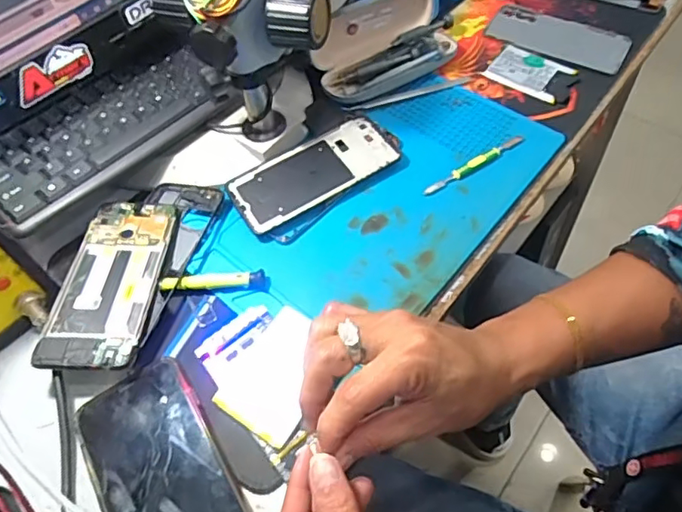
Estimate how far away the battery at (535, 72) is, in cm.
61.1
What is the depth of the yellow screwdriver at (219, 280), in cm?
45.7
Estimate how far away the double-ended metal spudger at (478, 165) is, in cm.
53.0
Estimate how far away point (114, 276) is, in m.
0.444
